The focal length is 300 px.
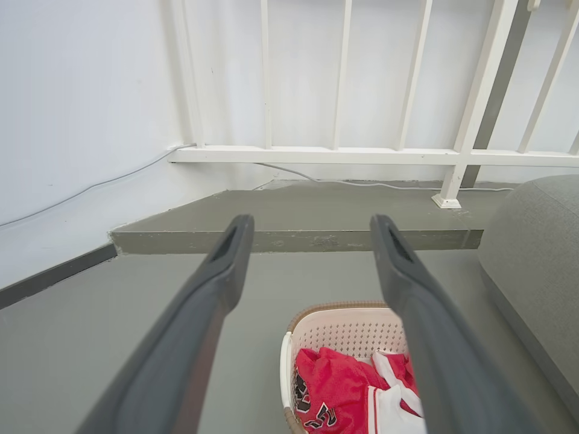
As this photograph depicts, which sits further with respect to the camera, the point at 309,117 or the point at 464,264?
the point at 309,117

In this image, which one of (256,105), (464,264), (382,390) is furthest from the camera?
(256,105)

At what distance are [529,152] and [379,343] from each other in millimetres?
787

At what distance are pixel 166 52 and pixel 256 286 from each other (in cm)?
60.4

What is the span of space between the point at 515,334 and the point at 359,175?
0.683m

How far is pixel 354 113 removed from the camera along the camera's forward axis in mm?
998

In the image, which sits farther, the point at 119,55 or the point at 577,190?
the point at 119,55

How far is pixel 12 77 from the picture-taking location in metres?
0.523

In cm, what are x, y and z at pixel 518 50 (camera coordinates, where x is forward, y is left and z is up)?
(83.0, -70.7, 51.5)

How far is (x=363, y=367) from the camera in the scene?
50.1cm

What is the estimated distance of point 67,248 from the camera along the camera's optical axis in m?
0.728

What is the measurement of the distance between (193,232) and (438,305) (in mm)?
789

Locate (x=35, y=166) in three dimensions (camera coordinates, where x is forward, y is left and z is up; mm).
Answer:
(610, 532, 105)

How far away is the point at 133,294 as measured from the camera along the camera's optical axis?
0.712 m

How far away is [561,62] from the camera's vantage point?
69.6 cm

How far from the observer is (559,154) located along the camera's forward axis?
2.803 feet

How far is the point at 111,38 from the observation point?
603mm
